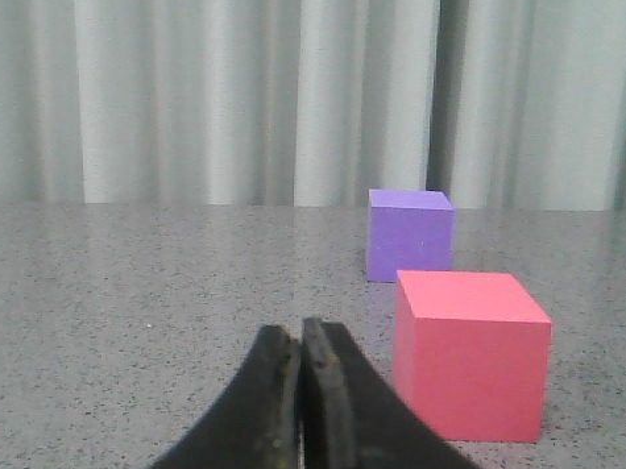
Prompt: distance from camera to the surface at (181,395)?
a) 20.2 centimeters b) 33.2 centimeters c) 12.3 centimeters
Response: b

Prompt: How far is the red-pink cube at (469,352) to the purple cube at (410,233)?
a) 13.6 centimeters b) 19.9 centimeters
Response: b

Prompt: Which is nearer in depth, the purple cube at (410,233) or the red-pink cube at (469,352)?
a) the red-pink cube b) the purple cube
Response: a

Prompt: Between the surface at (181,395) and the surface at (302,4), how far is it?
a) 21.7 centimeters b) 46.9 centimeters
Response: b

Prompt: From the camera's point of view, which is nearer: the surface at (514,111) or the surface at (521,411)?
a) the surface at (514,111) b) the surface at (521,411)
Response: b

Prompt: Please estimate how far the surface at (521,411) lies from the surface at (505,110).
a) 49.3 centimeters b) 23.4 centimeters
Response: a

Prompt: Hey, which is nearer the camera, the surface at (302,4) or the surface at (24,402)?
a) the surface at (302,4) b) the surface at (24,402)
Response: b

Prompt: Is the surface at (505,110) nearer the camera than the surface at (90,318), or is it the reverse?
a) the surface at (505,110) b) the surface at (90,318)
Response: b

